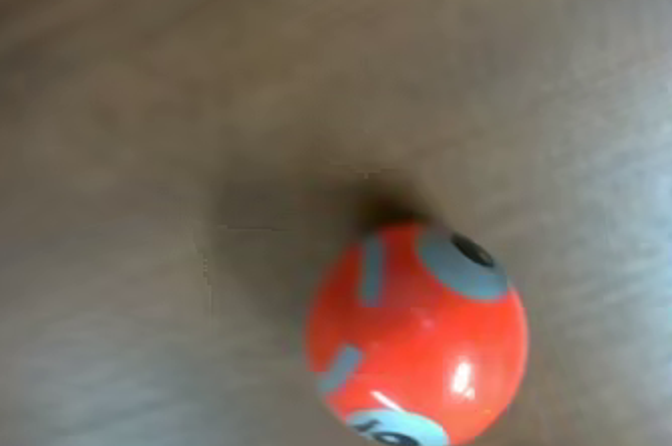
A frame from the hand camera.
(1) Let me know the depth of the orange ball. [cm] Round it.
Solution: 15
(2) Could you tell me whether the orange ball would fit into a gap 13 cm wide? (Y/N)
Solution: Y
